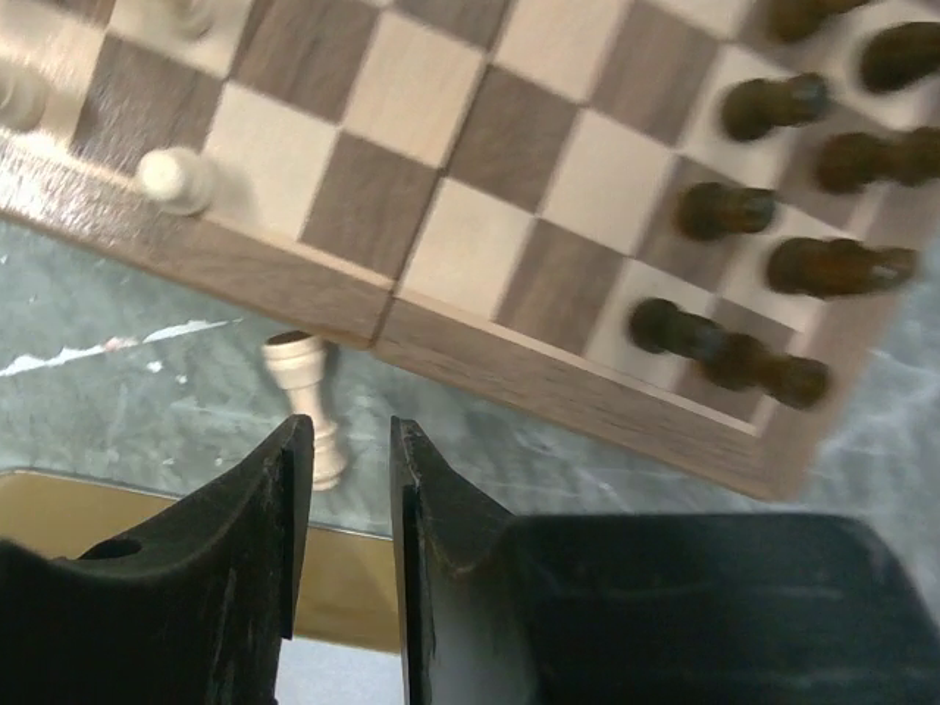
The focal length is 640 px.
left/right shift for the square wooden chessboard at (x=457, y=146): 0.027 m to the right
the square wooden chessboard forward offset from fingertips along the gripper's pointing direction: 0.065 m
